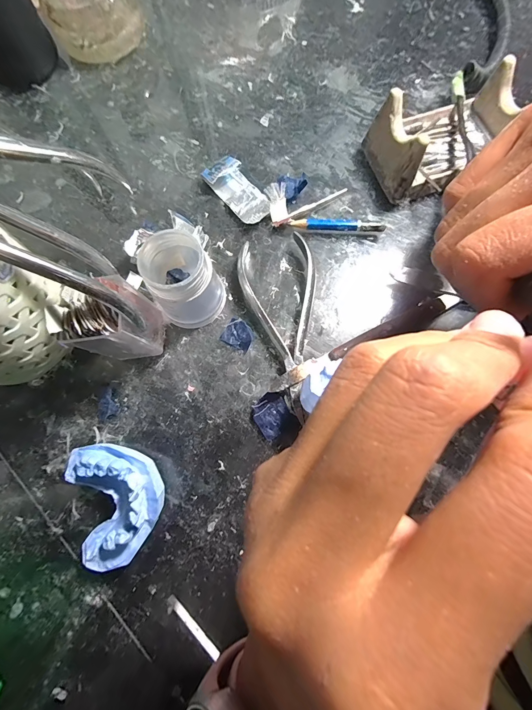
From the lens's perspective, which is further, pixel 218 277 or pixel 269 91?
pixel 269 91

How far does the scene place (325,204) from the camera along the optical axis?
0.238 meters

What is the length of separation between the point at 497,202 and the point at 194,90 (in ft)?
0.922

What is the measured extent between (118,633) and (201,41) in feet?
1.466

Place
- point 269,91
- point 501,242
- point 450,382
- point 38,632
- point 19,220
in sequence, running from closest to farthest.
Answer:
point 450,382, point 501,242, point 19,220, point 38,632, point 269,91

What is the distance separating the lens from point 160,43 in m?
0.289

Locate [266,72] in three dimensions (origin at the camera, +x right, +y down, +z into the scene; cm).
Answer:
(0.1, -24.3, 27.5)

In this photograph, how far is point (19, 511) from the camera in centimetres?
18.8

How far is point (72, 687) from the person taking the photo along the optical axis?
164mm

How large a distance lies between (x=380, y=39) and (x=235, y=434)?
356 mm

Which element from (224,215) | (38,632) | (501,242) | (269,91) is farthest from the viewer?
(269,91)

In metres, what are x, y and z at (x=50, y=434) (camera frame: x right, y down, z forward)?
(-0.134, 0.049, 0.199)

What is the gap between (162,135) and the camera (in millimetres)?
260

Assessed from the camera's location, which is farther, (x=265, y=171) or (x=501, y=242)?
(x=265, y=171)

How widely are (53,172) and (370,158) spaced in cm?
24.7

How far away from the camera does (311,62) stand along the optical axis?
27.6 centimetres

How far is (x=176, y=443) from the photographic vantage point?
0.641ft

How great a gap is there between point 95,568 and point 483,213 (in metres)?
0.234

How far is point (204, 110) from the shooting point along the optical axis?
0.877 ft

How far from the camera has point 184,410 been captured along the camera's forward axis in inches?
7.91

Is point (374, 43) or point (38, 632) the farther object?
point (374, 43)

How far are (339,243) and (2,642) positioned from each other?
1.005 feet

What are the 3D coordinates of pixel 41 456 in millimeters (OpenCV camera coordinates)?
(-137, 62, 195)
